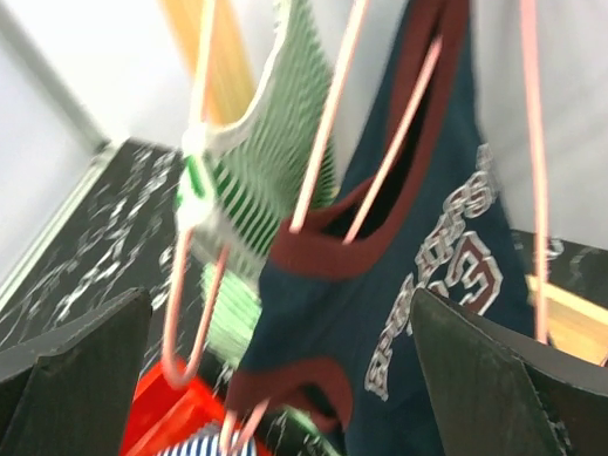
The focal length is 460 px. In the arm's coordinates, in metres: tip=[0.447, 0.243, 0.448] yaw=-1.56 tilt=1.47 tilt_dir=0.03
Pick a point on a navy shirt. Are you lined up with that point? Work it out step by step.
Navy shirt: pixel (333, 328)
Spot straight below the gripper: (346, 440)
Offset right in the picture ≈ 0.008 m, after correcting for the viewing angle (in raw pixels, the point is left of the landing spot)
Offset up in the picture ≈ 0.028 m
Picture right, in the arm's axes = (cos(yaw), sin(yaw)) = (cos(-1.56), sin(-1.56)) = (0.011, -1.000)
Picture up, in the arm's axes = (-sin(yaw), cos(yaw)) = (1.000, 0.011)
Move = offset right × picture right + offset up × picture up = 0.008 × (0.011, -1.000) + 0.028 × (1.000, 0.011) = (0.028, -0.008) m
Goal = tip + move = (0.447, 0.243) + (0.028, -0.008) = (0.475, 0.235) m
Length of the move = √(0.028² + (-0.008)²) = 0.029 m
Lined up (within 0.02 m)? 0.029 ≥ 0.02, so no
